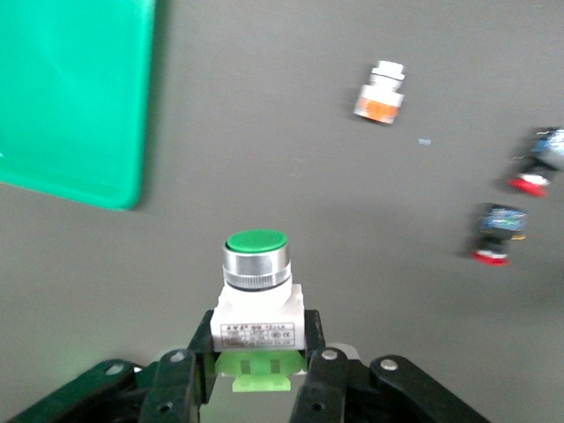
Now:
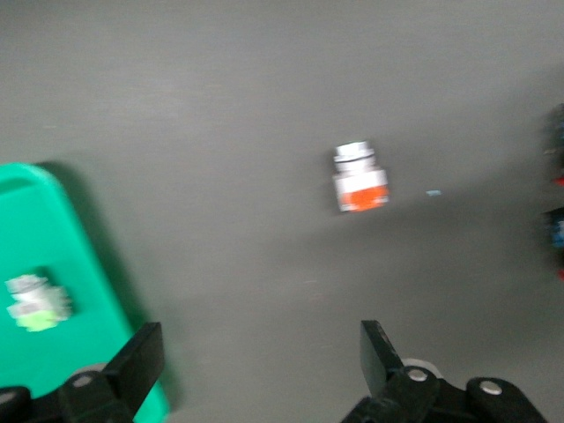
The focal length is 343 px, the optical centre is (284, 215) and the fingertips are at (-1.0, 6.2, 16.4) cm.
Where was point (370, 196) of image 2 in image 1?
[381, 111]
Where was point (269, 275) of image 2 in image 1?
[272, 138]
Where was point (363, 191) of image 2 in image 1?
[378, 104]
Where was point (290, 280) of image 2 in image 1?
[285, 151]
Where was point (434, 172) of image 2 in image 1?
[434, 124]
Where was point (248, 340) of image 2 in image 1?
[225, 183]
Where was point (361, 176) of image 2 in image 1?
[384, 92]
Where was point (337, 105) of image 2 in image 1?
[398, 30]
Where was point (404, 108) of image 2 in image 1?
[442, 61]
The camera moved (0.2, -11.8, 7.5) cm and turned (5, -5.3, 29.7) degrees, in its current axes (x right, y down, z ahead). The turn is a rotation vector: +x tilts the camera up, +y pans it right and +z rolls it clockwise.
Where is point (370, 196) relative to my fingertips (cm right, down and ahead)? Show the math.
Match in image 1: (381, 111)
Lens distortion: small
Without the rotation = (381, 111) rotated by (-5, 5.3, -29.7) degrees = (354, 98)
Shift in y = 98 - 196 = -98 px
Pixels from centre = 98 - 215 = -117 px
Depth = (focal length * move down - pixels from centre * move ahead) / shift = (343 * (-11.8) - (-117) * 7.5) / (-98) = (-4047.4 - (-877.5)) / (-98) = -3169.9 / (-98) = 32.3 cm
Right of the camera = (x - centre x) * depth / focal length = (370 - 284) * 32.3 / 343 = 8.1 cm
Down from the camera = (y - centre y) * depth / focal length = (196 - 215) * 32.3 / 343 = -1.8 cm
Offset = (right, down, depth) - fingertips = (8.1, -1.8, 32.3) - (-1.0, 6.2, 16.4) = (9.1, -8.0, 15.9) cm
Would the fingertips close on that exact spot? no
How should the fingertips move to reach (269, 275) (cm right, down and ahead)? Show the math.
Match in image 1: (272, 138)
Lens distortion: small
Without the rotation = (272, 138) rotated by (-5, 5.3, -29.7) degrees = (274, 176)
Shift in y = 176 - 275 = -99 px
Pixels from centre = 176 - 215 = -39 px
Depth = (focal length * move down - pixels from centre * move ahead) / shift = (343 * (-11.8) - (-39) * 7.5) / (-99) = (-4047.4 - (-292.5)) / (-99) = -3754.9 / (-99) = 37.9 cm
Right of the camera = (x - centre x) * depth / focal length = (269 - 284) * 37.9 / 343 = -1.7 cm
Down from the camera = (y - centre y) * depth / focal length = (275 - 215) * 37.9 / 343 = 6.6 cm
Offset = (right, down, depth) - fingertips = (-1.7, 6.6, 37.9) - (-1.0, 6.2, 16.4) = (-0.7, 0.4, 21.5) cm
Would the fingertips close on that exact spot? no
